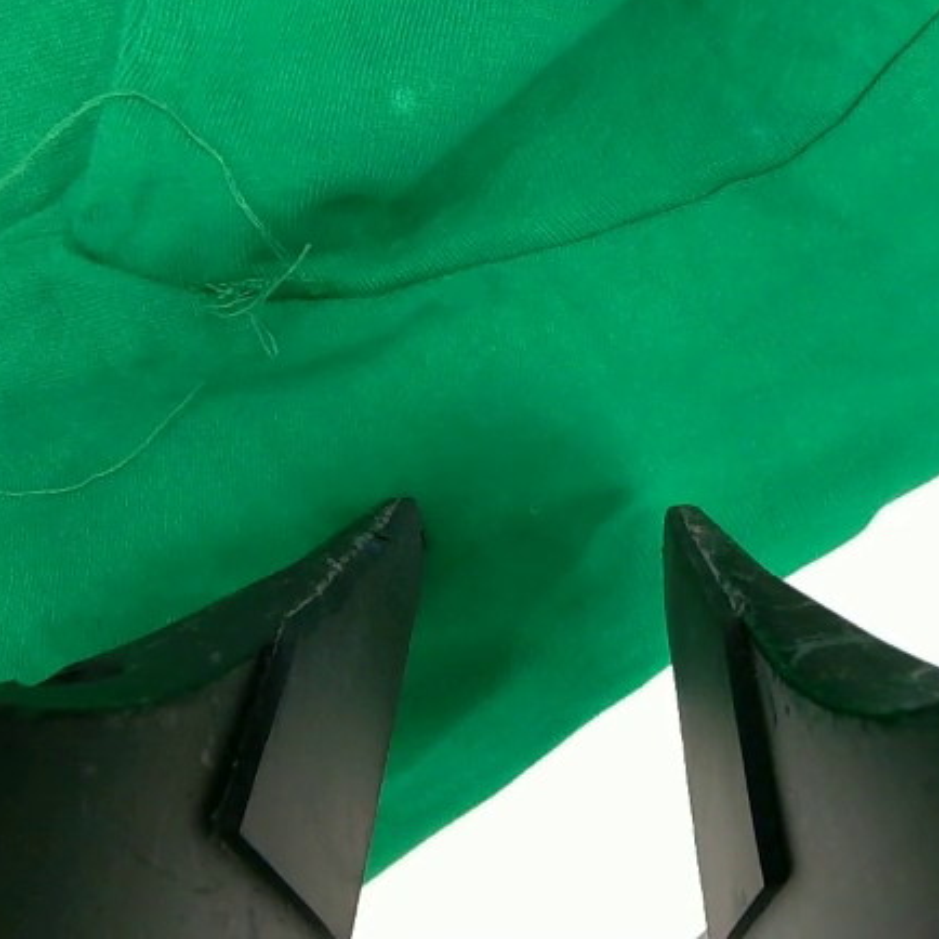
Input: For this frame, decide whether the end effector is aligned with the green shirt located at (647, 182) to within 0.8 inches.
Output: No
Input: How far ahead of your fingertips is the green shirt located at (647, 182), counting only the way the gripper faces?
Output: That'd be 4.5 centimeters.
